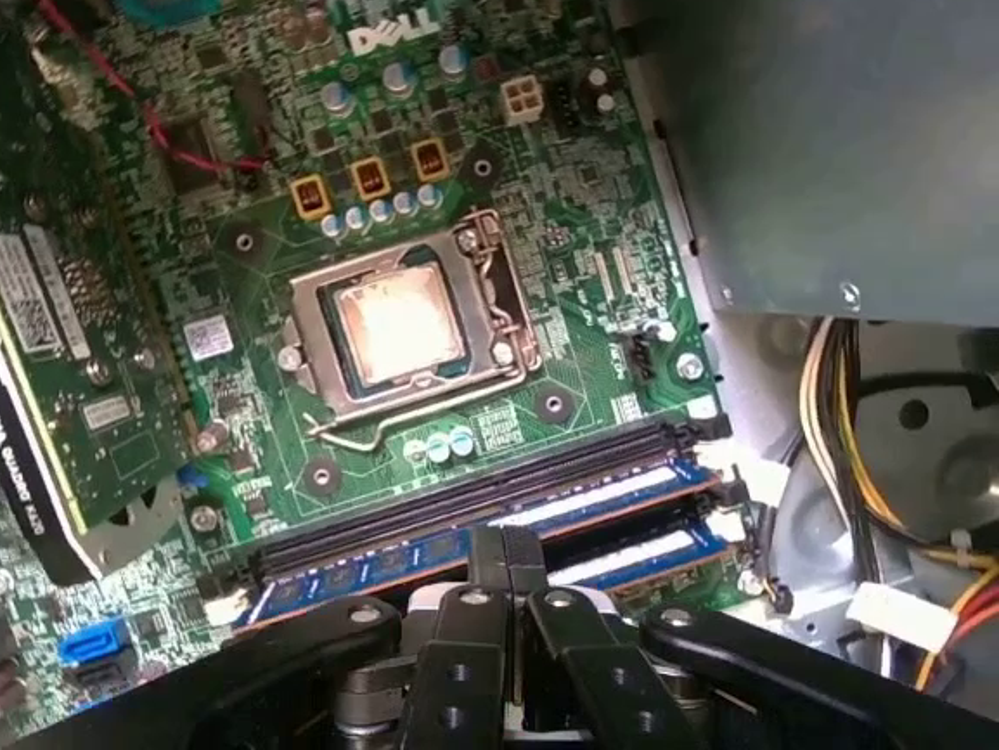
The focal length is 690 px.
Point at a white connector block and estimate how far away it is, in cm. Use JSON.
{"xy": [523, 99], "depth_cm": 19.4}
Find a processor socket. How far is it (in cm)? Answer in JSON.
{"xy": [412, 329], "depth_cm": 20.4}
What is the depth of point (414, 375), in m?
0.206
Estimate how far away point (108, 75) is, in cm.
20.2
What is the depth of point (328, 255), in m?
0.207
